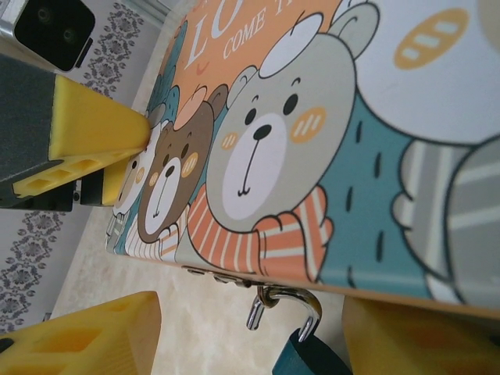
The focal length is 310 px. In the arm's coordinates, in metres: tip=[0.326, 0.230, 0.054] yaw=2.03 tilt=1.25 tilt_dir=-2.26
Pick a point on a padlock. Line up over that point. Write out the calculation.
Padlock: pixel (308, 361)
Going straight down, the gripper lands at: (305, 316)
Error right in the image ≈ -0.001 m
Error up in the image ≈ -0.014 m
Image right, in the arm's axes = (cos(yaw), sin(yaw)) = (cos(2.03), sin(2.03)) = (-0.443, 0.896)
Image up, in the arm's axes = (-sin(yaw), cos(yaw)) = (-0.896, -0.443)
Move = error right × image right + error up × image up = -0.001 × (-0.443, 0.896) + (-0.014) × (-0.896, -0.443) = (0.013, 0.005) m
Goal = tip + move = (0.326, 0.230) + (0.013, 0.005) = (0.339, 0.235) m
Length of the move = √(0.013² + 0.005²) = 0.014 m
Lined up already (within 0.02 m)? 0.014 < 0.02, so yes
